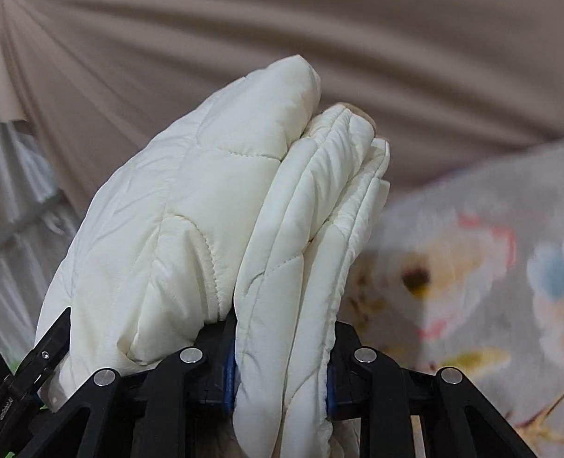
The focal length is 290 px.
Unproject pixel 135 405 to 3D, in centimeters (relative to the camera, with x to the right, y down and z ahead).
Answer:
(-4.0, 4.8, 6.1)

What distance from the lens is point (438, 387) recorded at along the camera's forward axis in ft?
0.197

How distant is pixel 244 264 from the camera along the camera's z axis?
0.087 metres

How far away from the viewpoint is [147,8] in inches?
11.77

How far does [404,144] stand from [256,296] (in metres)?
0.368

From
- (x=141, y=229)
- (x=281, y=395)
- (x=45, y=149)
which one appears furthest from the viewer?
(x=45, y=149)

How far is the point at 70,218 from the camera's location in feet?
2.112

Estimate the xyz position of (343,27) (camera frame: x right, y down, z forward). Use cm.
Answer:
(7.2, -23.4, 27.2)

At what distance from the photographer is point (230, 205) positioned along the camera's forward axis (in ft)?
0.311

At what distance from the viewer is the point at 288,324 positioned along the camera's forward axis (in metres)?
0.081

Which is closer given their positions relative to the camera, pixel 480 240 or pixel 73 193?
pixel 480 240

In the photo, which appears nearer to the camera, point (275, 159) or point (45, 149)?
point (275, 159)

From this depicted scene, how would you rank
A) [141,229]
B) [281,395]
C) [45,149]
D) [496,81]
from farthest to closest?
[45,149] > [496,81] > [141,229] > [281,395]

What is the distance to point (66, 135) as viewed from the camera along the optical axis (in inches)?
22.12

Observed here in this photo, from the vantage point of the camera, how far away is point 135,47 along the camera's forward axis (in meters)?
0.358

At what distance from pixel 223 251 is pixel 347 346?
50mm

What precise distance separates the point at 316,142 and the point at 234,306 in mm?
67

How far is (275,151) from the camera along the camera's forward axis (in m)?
0.102

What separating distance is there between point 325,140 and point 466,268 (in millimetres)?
249

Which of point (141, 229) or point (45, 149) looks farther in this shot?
point (45, 149)

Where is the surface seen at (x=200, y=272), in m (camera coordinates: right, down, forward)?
(-0.026, 0.014, 0.090)

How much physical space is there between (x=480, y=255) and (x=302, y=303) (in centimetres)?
26.7

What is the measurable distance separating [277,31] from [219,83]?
12.2 centimetres
